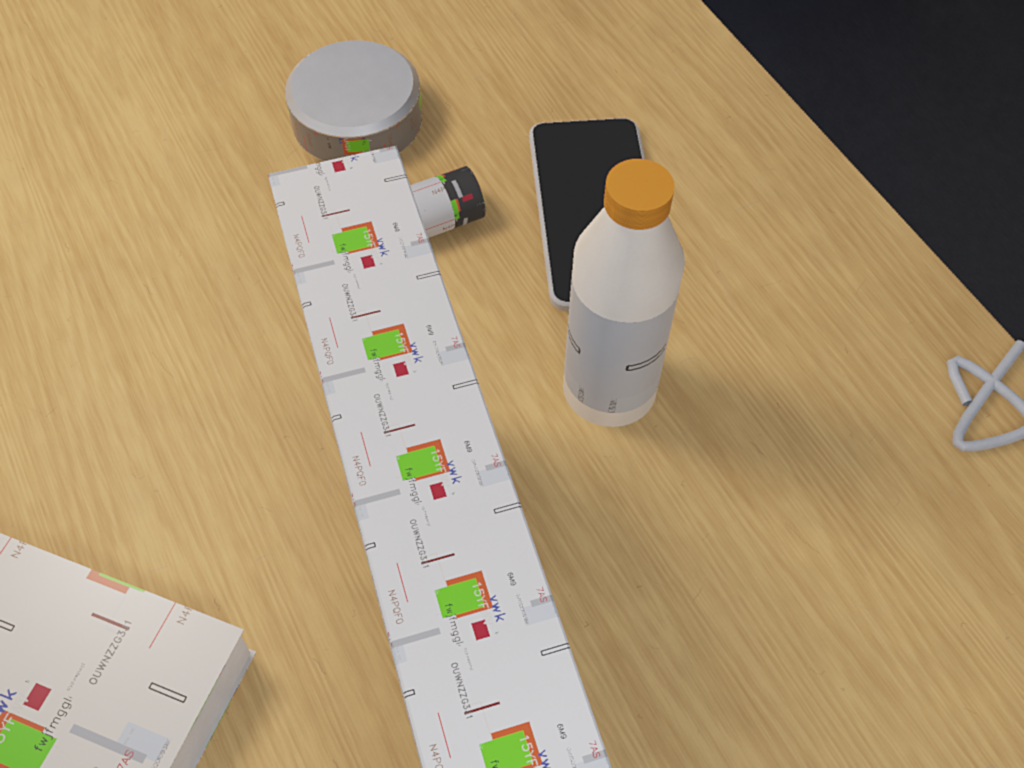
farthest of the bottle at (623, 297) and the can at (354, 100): the can
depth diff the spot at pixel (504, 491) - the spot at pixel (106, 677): -5.4 in
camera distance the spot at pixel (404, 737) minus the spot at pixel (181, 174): -7.3 in
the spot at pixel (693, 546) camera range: 23.3 in
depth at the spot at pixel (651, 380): 23.7 in
